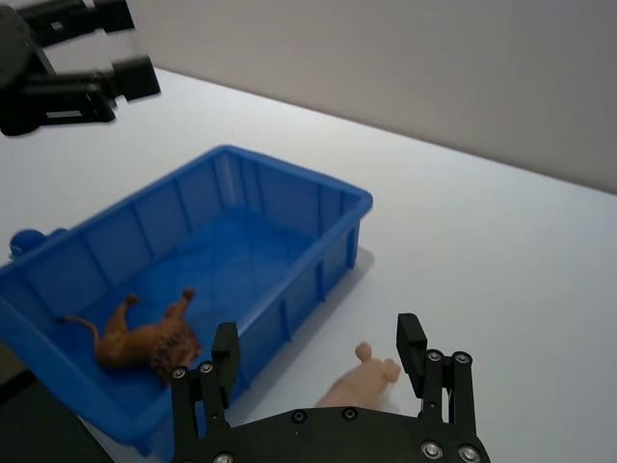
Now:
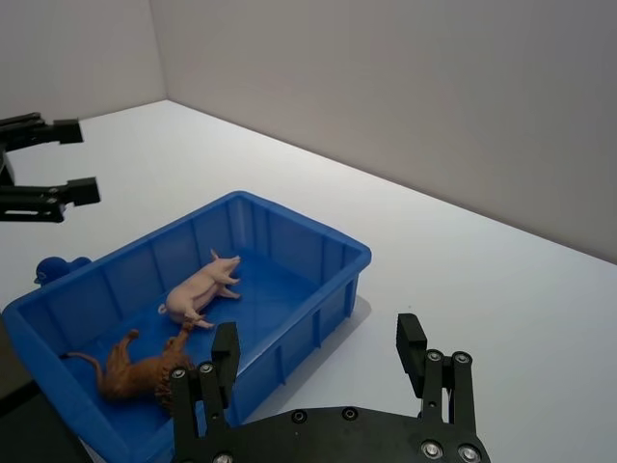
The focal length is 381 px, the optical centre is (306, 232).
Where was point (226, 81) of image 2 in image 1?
[200, 34]
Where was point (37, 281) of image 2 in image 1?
[12, 256]
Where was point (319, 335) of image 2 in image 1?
[323, 288]
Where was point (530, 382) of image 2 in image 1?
[544, 321]
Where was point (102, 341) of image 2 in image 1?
[91, 313]
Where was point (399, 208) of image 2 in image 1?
[395, 156]
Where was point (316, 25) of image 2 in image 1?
out of view
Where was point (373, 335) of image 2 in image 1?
[378, 285]
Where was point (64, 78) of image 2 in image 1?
hidden
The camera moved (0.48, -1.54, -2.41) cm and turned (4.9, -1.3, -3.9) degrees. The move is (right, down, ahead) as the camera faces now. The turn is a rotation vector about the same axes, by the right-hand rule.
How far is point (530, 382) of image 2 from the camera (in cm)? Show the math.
Same point in image 1: (544, 321)
Lens distortion: small
Corrected for the turn = (544, 321) rotated by (-4.9, 1.3, 3.9) degrees = (555, 375)
Parallax in x = 555 - 530 = 25 px
Pixels from centre = 555 - 306 = 249 px
Depth = (focal length × move right - pixels from centre × move ahead) / parallax = (381 × 0.48 - 249 × (-2.41)) / 25 = (182.88 - (-600.09)) / 25 = 782.97 / 25 = 31.3 cm
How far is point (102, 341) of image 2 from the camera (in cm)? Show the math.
Same point in image 1: (91, 313)
Lens distortion: small
Corrected for the turn = (91, 313) rotated by (-4.9, 1.3, 3.9) degrees = (92, 332)
Parallax in x = 92 - 102 = -10 px
Pixels from centre = 92 - 306 = -214 px
Depth = (focal length × move right - pixels from centre × move ahead) / parallax = (381 × 0.48 - (-214) × (-2.41)) / (-10) = (182.88 - 515.74) / (-10) = -332.86 / (-10) = 33.3 cm
